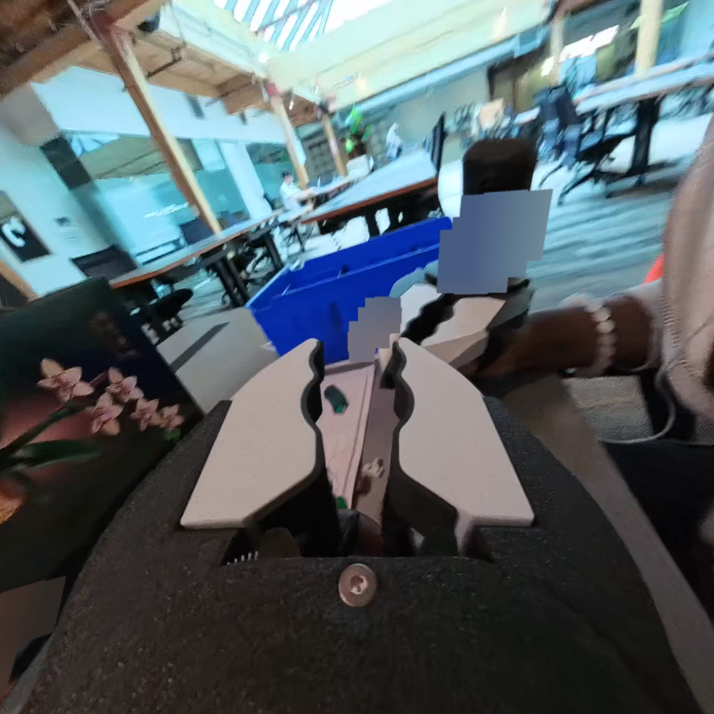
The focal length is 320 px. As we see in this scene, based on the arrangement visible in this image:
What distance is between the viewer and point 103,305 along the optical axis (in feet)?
0.979

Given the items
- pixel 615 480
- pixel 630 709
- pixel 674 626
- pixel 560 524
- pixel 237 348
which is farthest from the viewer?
pixel 237 348

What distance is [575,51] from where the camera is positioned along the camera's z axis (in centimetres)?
491.3

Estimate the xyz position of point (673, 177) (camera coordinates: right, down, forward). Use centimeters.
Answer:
(279.8, -157.4, 285.3)

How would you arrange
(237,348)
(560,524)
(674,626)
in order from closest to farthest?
1. (560,524)
2. (674,626)
3. (237,348)

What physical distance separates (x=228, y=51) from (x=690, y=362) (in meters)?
7.017

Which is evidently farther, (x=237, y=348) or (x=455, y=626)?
(x=237, y=348)

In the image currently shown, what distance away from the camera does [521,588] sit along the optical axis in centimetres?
4.8

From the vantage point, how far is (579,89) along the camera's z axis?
4.655 meters

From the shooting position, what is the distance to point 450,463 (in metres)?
0.073

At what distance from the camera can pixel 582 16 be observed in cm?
482.1

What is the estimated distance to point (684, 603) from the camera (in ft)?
0.441

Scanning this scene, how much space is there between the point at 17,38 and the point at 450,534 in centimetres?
621.6

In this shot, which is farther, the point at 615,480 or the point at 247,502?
the point at 615,480

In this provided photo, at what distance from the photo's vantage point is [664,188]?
2.706m

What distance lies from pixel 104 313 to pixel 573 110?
392.2cm

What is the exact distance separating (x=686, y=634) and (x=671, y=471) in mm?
222

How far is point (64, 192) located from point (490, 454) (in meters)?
6.489

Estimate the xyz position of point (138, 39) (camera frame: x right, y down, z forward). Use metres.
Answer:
(-2.753, -3.977, 4.139)

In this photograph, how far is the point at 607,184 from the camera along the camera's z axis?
318.7cm

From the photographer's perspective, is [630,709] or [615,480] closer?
[630,709]

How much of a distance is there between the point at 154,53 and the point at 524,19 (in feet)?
17.898

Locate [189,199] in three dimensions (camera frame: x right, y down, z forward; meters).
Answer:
(-2.200, -2.047, 4.254)
